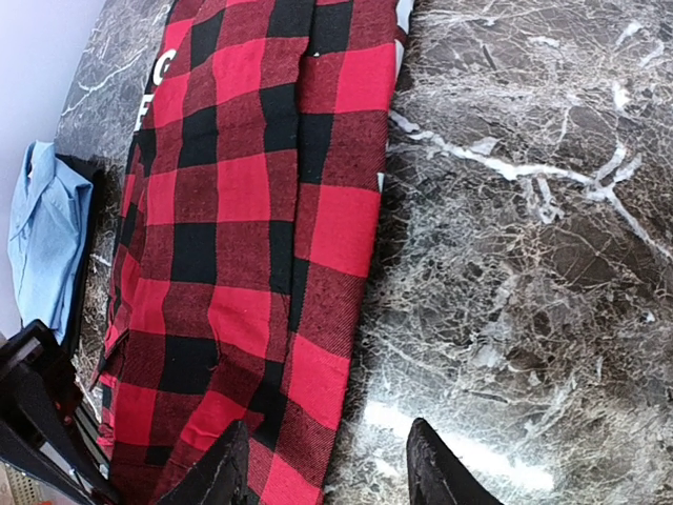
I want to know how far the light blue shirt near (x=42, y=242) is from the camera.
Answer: approximately 33.1 centimeters
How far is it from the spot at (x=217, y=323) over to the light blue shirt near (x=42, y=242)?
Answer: approximately 30.0 centimeters
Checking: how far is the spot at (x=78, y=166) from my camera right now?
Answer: approximately 35.0 centimeters
